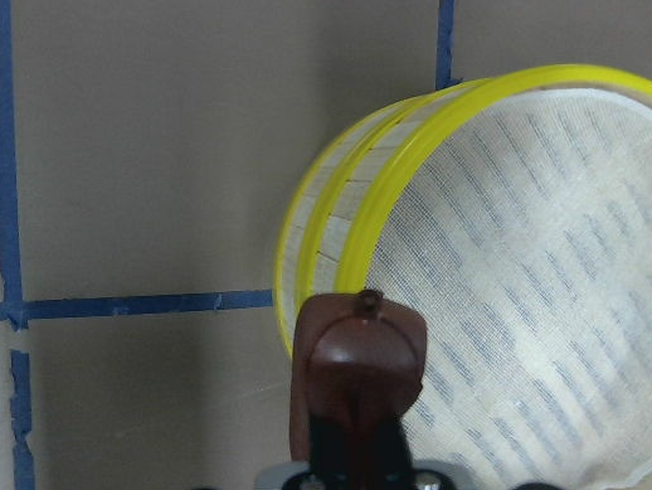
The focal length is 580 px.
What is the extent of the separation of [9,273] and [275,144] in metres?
0.158

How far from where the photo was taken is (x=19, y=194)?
29.7 cm

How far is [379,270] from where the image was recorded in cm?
25.6

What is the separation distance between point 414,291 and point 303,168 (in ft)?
0.366

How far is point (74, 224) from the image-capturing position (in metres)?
0.307

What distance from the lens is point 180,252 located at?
324 millimetres

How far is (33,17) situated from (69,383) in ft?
0.634

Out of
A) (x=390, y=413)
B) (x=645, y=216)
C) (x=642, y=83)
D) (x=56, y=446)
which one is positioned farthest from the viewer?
(x=56, y=446)

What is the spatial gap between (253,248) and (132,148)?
0.087 m

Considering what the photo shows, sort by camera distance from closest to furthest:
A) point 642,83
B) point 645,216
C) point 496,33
point 642,83
point 645,216
point 496,33

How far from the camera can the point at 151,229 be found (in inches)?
12.53

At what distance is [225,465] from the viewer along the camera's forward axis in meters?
0.347

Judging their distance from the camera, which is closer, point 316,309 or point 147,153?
point 316,309

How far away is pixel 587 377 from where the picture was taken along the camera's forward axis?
0.986 feet

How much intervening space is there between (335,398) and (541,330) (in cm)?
17.9

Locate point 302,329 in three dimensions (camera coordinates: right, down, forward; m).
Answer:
(-0.006, 0.022, 0.154)

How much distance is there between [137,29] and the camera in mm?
304

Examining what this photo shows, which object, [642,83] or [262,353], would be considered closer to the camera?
[642,83]

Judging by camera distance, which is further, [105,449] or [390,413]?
[105,449]

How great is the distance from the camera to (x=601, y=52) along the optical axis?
38.6cm

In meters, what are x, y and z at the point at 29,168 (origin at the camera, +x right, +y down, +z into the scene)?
(-0.154, -0.040, 0.297)

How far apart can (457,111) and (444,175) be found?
3.5 centimetres

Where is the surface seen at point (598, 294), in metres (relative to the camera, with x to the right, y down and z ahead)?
(0.136, 0.024, 0.297)
